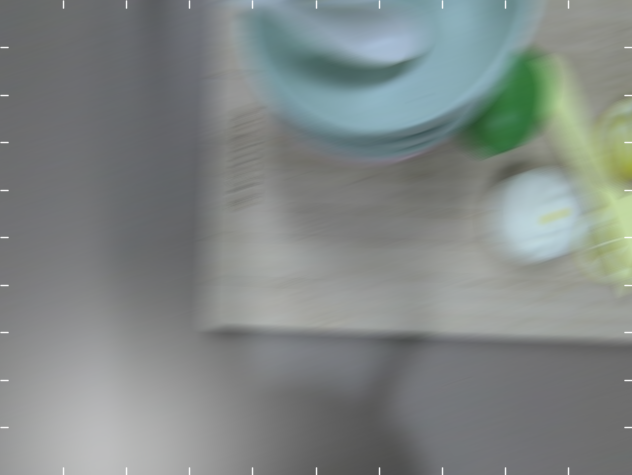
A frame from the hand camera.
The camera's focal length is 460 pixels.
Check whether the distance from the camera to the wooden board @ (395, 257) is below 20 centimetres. No.
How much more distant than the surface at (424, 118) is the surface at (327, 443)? Roughly 13.3 centimetres.
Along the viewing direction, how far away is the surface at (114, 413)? Roughly 33.4 centimetres.
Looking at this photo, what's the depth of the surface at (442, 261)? Roughly 32.1 centimetres.
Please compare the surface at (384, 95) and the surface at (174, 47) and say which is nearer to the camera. The surface at (384, 95).
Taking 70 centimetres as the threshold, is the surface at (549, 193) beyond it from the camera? No.
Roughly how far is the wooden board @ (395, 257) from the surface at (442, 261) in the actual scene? Roughly 3.3 centimetres.
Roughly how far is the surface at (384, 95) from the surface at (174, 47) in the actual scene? Roughly 16.7 centimetres.
